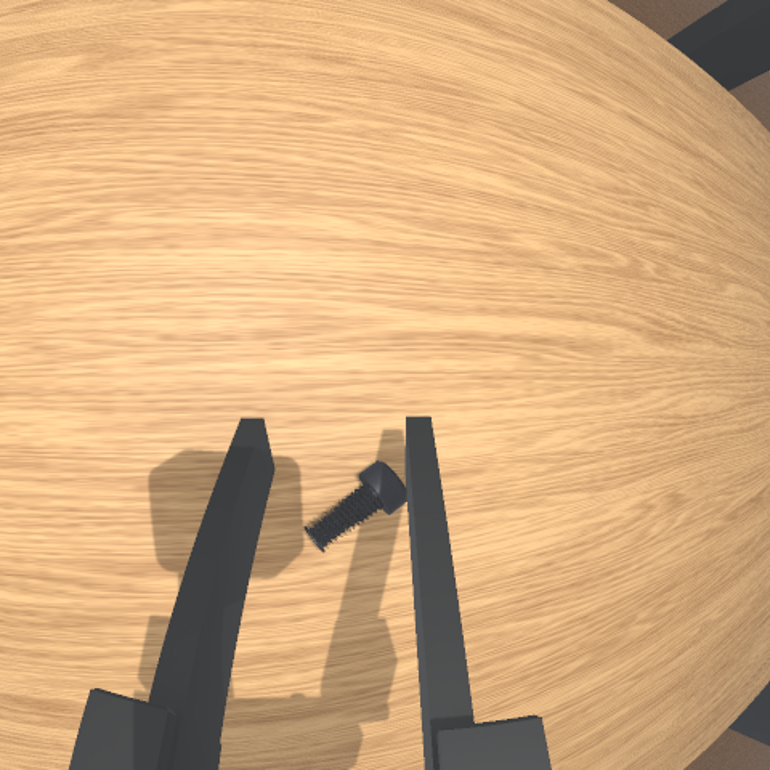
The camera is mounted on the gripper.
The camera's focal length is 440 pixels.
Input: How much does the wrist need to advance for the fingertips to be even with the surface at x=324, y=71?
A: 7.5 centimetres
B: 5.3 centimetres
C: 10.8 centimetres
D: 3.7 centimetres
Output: C
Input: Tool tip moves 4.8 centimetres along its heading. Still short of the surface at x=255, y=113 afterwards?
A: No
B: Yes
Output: B
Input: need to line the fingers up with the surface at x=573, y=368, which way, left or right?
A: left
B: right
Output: B
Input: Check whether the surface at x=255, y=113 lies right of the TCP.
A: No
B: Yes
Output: A
